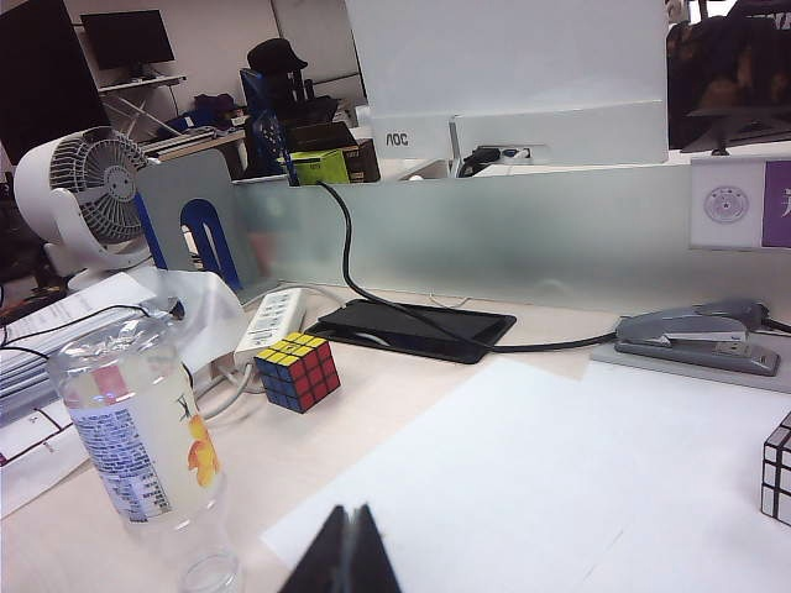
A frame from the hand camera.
To end up at the power strip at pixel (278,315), should the grey stapler be nudged left or right? -> left
Judging by the photo, is the colored cube at pixel (298,371) more to the left or more to the right than the bottle? -> right
Would the robot find the colored cube at pixel (298,371) too wide for its fingers, which open to 10 cm? -> no
hey, quick one: if someone slid the power strip over to the bottle, would it be getting closer to the camera or farther from it? -> closer
